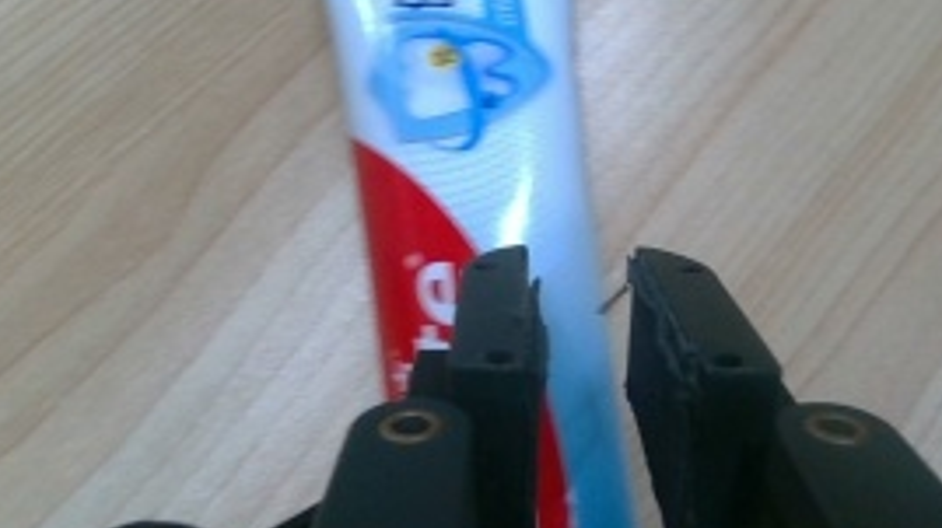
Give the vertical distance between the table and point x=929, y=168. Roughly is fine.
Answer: 0.00 m
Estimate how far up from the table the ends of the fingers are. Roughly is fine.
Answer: 0.04 m
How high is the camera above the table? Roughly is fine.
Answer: 0.15 m
